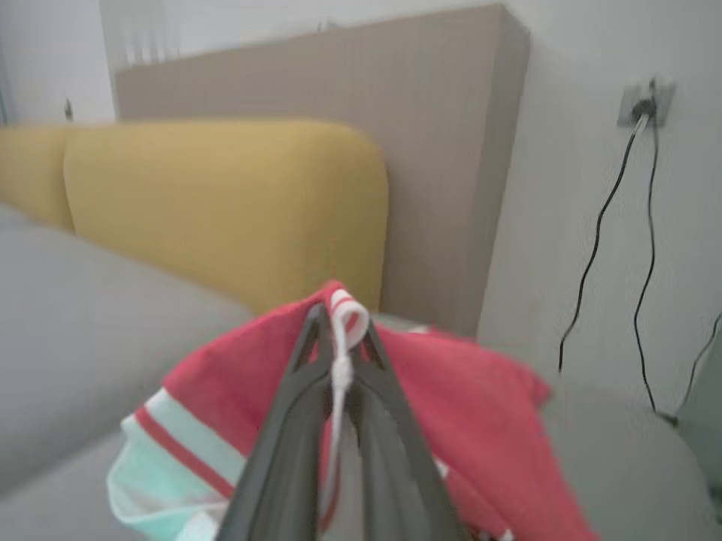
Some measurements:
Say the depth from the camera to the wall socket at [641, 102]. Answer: 74.9 centimeters
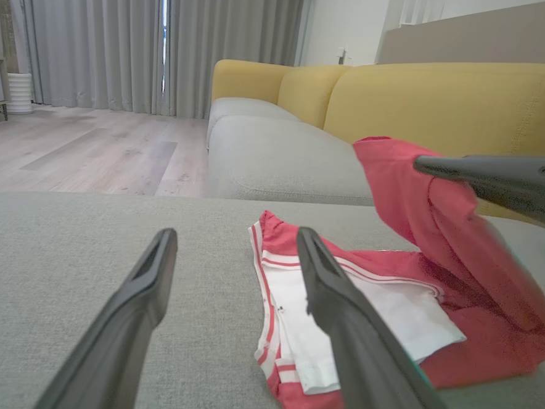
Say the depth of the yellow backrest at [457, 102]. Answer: 85.1 centimeters
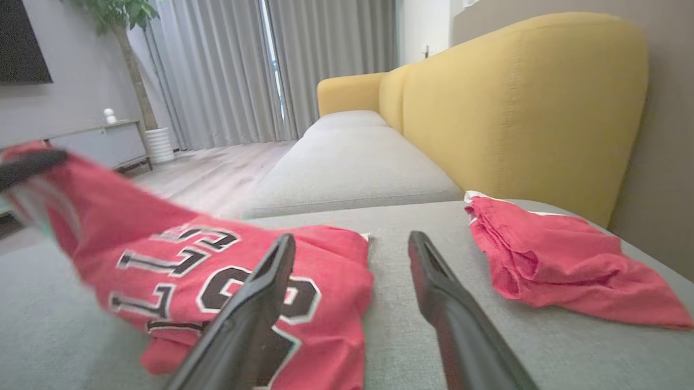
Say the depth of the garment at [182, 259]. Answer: 21.3 centimeters
